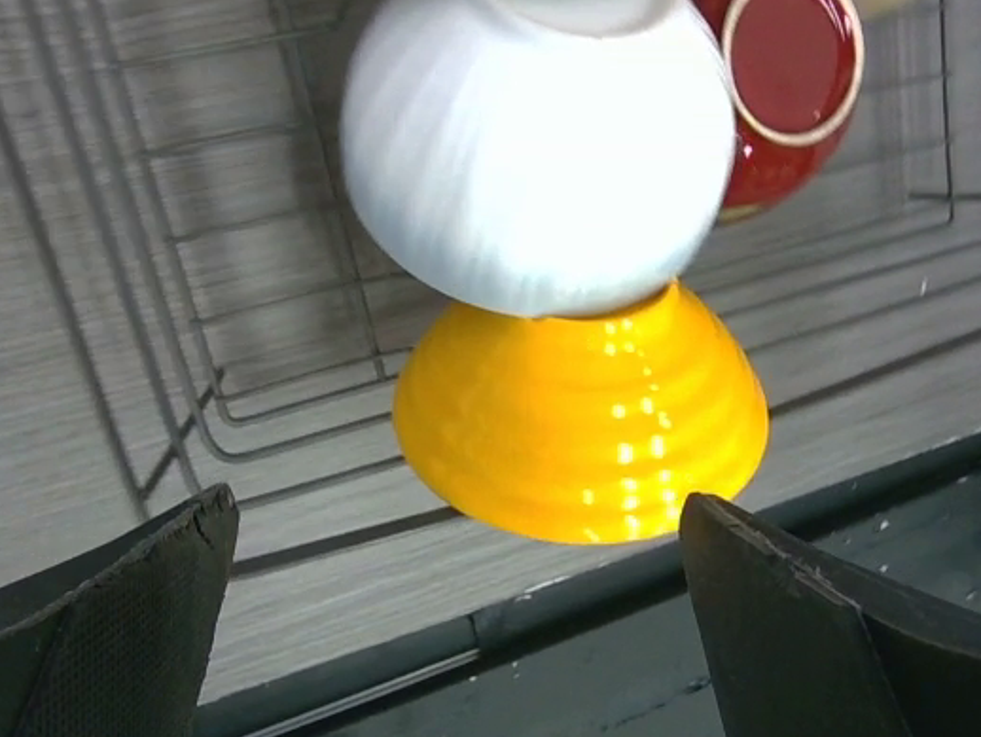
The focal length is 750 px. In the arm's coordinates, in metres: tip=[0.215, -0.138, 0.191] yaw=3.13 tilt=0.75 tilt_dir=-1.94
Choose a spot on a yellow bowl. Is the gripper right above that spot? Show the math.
Yellow bowl: pixel (570, 432)
Spot straight below the gripper: (339, 384)
Offset right in the image ~ 0.046 m
Offset up in the image ~ 0.002 m
Image right, in the arm's axes = (cos(yaw), sin(yaw)) = (cos(3.13), sin(3.13)) = (-1.000, 0.012)
Image up, in the arm's axes = (-sin(yaw), cos(yaw)) = (-0.012, -1.000)
Move = offset right * image right + offset up * image up = 0.046 * (-1.000, 0.012) + 0.002 * (-0.012, -1.000) = (-0.046, -0.001) m
New position = tip + move = (0.215, -0.138) + (-0.046, -0.001) = (0.169, -0.139) m
Length of the move = sqrt((-0.046)**2 + (-0.001)**2) = 0.046 m
Lined up (within 0.02 m)? 0.046 >= 0.02, so no
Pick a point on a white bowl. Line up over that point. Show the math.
White bowl: pixel (538, 125)
Spot straight below the gripper: (339, 384)
Offset right in the image ~ 0.030 m
Offset up in the image ~ 0.080 m
Image right, in the arm's axes = (cos(yaw), sin(yaw)) = (cos(3.13), sin(3.13)) = (-1.000, 0.012)
Image up, in the arm's axes = (-sin(yaw), cos(yaw)) = (-0.012, -1.000)
Move = offset right * image right + offset up * image up = 0.030 * (-1.000, 0.012) + 0.080 * (-0.012, -1.000) = (-0.031, -0.080) m
New position = tip + move = (0.215, -0.138) + (-0.031, -0.080) = (0.184, -0.218) m
Length of the move = sqrt((-0.031)**2 + (-0.080)**2) = 0.086 m
Already lined up (within 0.02 m)? 0.086 >= 0.02, so no
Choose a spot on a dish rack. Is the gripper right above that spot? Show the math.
Dish rack: pixel (188, 69)
Spot straight below the gripper: (339, 384)
Offset right in the image ~ -0.052 m
Offset up in the image ~ 0.120 m
Image right, in the arm's axes = (cos(yaw), sin(yaw)) = (cos(3.13), sin(3.13)) = (-1.000, 0.012)
Image up, in the arm's axes = (-sin(yaw), cos(yaw)) = (-0.012, -1.000)
Move = offset right * image right + offset up * image up = -0.052 * (-1.000, 0.012) + 0.120 * (-0.012, -1.000) = (0.051, -0.121) m
New position = tip + move = (0.215, -0.138) + (0.051, -0.121) = (0.266, -0.259) m
Length of the move = sqrt(0.051**2 + (-0.121)**2) = 0.131 m
Lined up (within 0.02 m)? 0.131 >= 0.02, so no
